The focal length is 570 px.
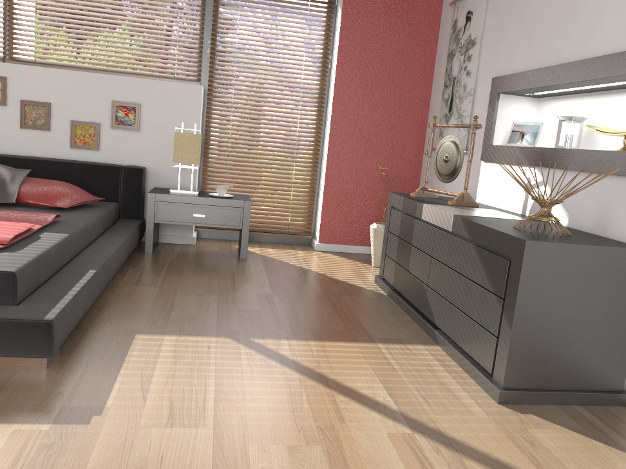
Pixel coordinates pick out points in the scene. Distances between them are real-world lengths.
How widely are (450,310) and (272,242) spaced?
96.7 inches

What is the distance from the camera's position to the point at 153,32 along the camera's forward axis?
4.36 metres

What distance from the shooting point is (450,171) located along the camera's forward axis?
327cm

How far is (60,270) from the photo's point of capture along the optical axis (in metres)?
2.59

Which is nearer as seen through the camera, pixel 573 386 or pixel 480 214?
pixel 573 386

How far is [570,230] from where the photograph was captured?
245 cm

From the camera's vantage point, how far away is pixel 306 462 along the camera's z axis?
5.17 feet

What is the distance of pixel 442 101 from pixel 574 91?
4.60ft

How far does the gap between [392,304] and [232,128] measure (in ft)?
6.95

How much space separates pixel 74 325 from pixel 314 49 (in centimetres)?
310

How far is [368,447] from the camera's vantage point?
169cm

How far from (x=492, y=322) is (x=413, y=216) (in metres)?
1.12

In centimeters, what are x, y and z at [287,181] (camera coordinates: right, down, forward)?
(-21, -44, 473)

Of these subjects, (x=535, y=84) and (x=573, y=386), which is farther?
(x=535, y=84)

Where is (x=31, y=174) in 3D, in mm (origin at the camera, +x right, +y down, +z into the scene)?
(-1947, -419, 3974)

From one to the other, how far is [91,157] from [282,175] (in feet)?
4.83

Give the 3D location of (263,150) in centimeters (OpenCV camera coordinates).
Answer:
(-40, -68, 464)

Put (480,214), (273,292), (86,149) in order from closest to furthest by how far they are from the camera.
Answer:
(480,214)
(273,292)
(86,149)

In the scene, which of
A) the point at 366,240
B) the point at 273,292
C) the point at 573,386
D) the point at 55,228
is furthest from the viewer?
the point at 366,240

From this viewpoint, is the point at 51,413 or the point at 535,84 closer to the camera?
the point at 51,413

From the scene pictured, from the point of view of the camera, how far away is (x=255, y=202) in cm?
478

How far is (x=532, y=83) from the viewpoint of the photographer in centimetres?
305

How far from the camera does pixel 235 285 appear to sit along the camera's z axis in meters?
3.35
